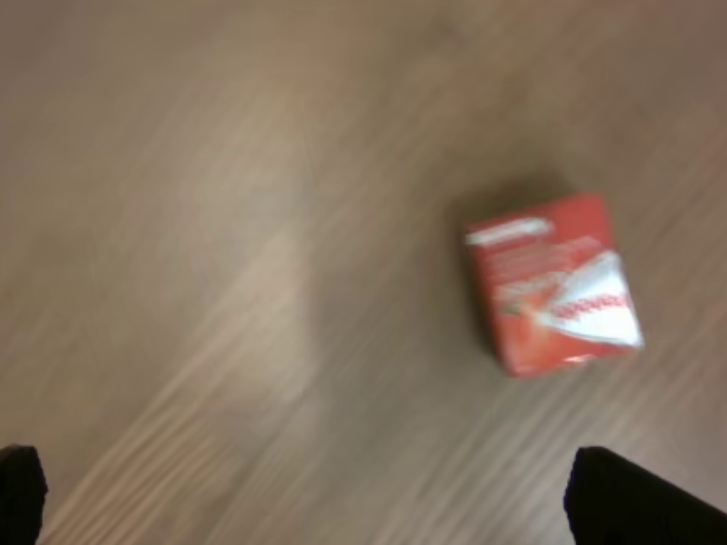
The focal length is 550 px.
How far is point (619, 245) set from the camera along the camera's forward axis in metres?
0.334

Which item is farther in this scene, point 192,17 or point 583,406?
point 583,406

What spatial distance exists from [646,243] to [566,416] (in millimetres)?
110

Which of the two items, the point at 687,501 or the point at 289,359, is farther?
the point at 289,359

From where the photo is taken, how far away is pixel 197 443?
33.5 cm

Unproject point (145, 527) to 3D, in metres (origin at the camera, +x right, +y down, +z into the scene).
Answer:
(-0.140, 0.164, 0.338)

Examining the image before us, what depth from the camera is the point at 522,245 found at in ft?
0.987

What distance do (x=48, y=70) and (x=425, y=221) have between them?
9.72 inches

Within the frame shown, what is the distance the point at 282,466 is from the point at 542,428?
0.517 feet

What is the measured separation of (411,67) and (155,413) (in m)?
0.260

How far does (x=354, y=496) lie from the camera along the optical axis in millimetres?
340

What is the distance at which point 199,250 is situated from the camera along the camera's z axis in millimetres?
326

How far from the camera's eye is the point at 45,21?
0.314m

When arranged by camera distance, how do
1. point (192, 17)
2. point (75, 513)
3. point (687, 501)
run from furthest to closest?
point (75, 513), point (192, 17), point (687, 501)

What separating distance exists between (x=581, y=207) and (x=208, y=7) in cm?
23.9

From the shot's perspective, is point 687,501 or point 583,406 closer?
point 687,501

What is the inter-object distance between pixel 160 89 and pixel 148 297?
0.416 ft

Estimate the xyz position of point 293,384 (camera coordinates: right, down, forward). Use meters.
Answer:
(-0.044, 0.068, 0.334)

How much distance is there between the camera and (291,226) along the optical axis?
1.073 feet

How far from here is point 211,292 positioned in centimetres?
32.8

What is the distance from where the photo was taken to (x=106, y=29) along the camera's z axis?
0.315 meters

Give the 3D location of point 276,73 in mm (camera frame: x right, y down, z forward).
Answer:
(-52, -117, 320)

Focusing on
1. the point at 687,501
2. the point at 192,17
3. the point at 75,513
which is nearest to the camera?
the point at 687,501
